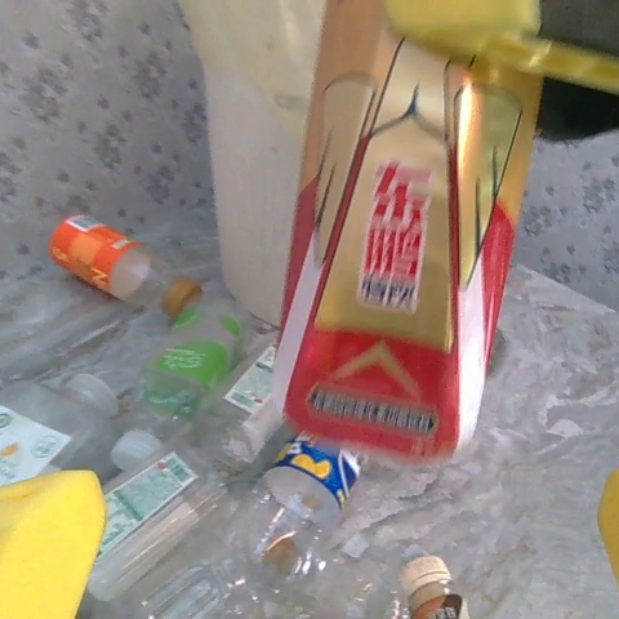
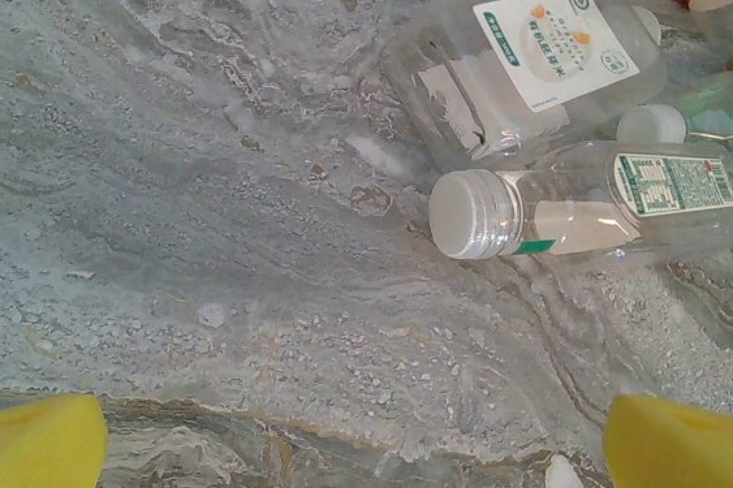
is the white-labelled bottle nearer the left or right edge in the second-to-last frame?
left
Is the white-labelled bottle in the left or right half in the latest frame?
right
